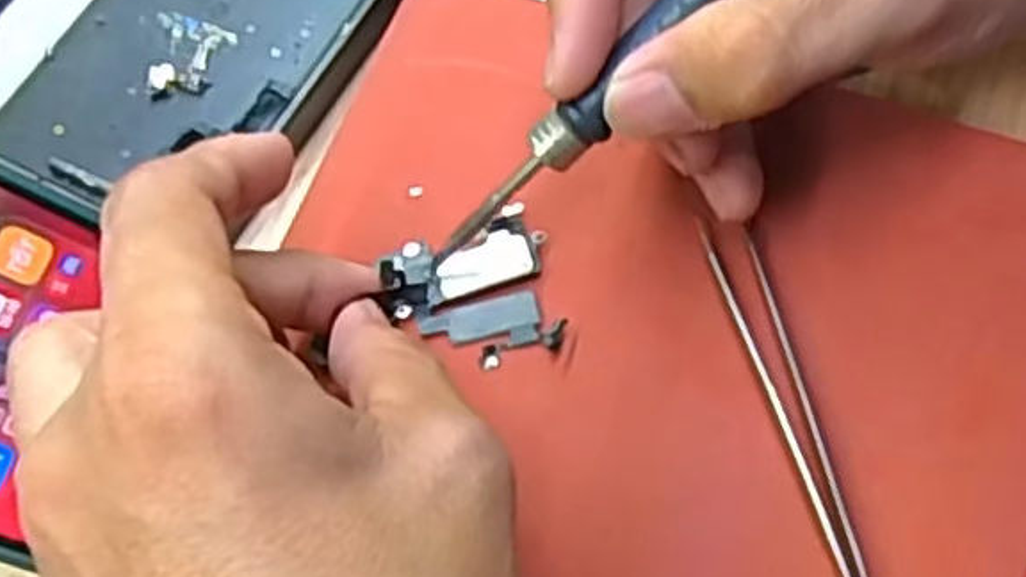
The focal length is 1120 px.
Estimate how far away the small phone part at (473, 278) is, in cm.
25.8
